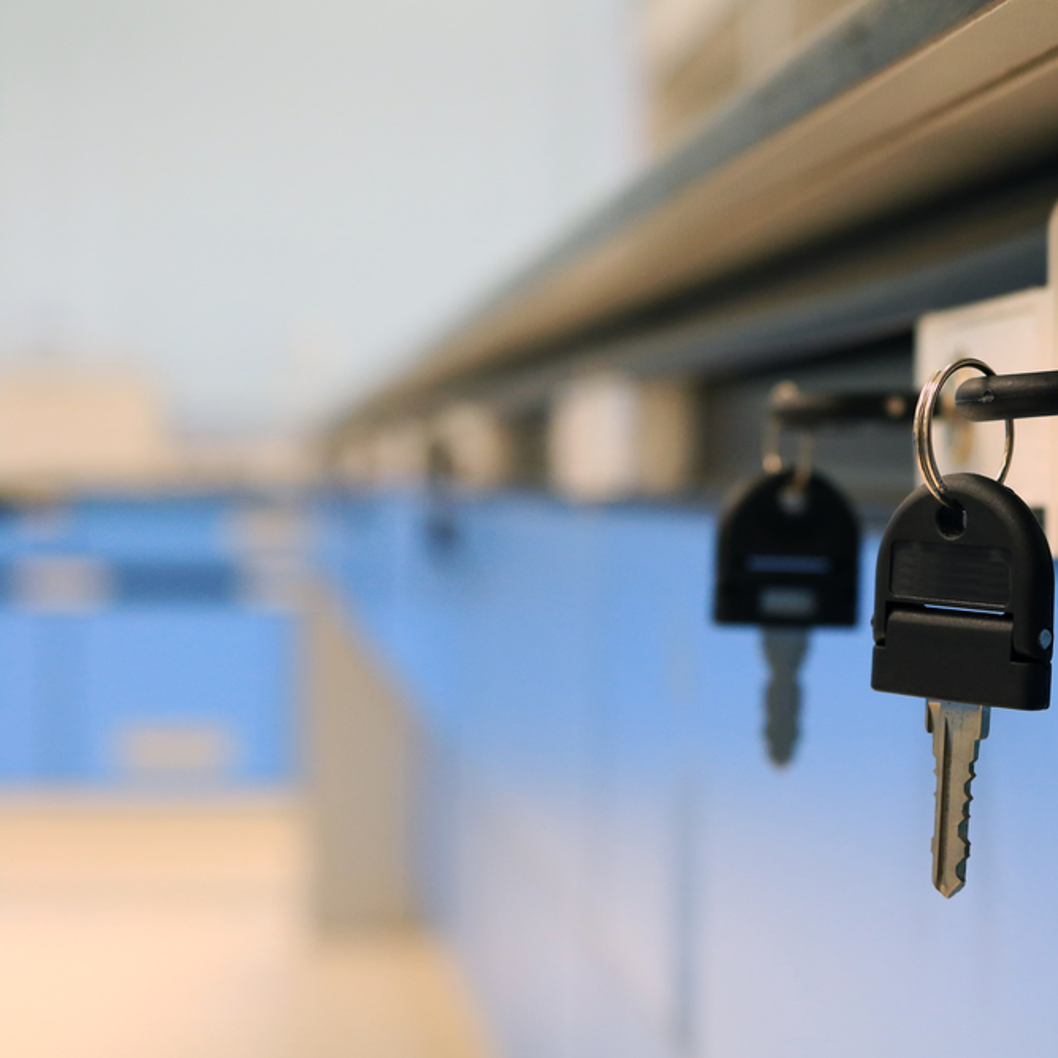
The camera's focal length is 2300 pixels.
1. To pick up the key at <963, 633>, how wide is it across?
25 mm.
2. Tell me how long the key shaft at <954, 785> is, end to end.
27 mm.
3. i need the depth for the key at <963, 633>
315 mm.
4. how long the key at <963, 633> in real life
58 mm.
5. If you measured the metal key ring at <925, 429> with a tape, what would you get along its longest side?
20 mm.
